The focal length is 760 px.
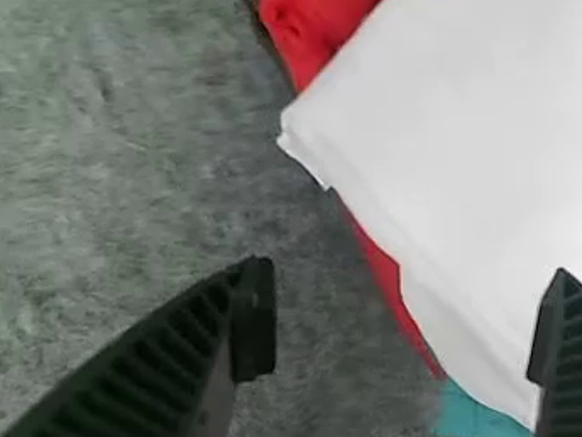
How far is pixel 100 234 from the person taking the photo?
27.9cm

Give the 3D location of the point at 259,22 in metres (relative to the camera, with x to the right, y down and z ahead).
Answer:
(-0.010, -0.062, 0.239)

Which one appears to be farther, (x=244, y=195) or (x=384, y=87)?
(x=244, y=195)

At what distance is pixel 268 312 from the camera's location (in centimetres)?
12.2

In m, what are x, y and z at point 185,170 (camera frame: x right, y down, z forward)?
(-0.038, -0.017, 0.275)

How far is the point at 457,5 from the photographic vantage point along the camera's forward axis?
0.574 feet

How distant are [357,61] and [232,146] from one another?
4.22 inches

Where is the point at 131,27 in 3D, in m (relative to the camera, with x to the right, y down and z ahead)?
(-0.056, -0.067, 0.266)

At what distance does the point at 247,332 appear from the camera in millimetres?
120

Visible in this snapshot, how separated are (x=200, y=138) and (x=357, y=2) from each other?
0.088 meters

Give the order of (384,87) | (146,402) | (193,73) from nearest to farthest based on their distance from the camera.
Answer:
(146,402) → (384,87) → (193,73)

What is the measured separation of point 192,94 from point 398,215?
12.2cm

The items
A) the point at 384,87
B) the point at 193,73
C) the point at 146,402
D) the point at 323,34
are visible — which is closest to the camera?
the point at 146,402

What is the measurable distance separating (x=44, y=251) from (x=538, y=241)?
0.177 metres

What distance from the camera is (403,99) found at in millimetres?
172

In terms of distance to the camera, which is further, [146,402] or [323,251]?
[323,251]

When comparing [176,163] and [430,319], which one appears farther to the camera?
[176,163]

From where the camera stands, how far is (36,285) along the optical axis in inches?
11.11

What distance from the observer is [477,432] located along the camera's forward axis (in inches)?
8.42

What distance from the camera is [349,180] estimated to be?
0.563 feet

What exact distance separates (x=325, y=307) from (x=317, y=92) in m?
0.128

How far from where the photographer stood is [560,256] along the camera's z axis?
187 mm

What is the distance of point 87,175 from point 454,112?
5.88 inches
